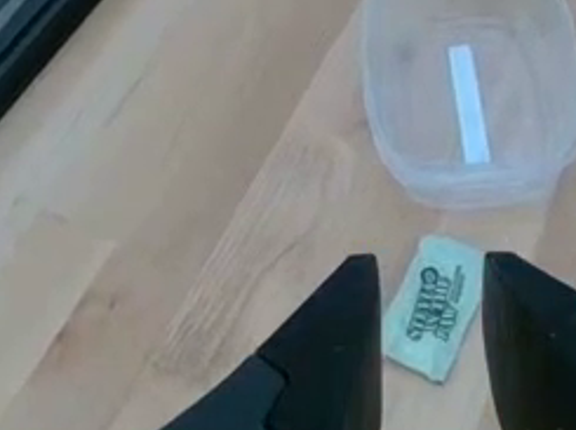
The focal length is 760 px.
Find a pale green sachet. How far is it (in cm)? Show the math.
Location: (433, 308)
Edge pixels: (407, 366), (463, 245)
Apparent size = √((463 − 407)² + (366 − 245)²) = 133 px
Physical size ≈ 5.9 cm
Distance = focal length × physical size / apparent size = 760 × 5.9 / 133 = 33.7 cm
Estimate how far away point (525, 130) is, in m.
0.369
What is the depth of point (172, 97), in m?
0.416
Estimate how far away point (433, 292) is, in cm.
32.6
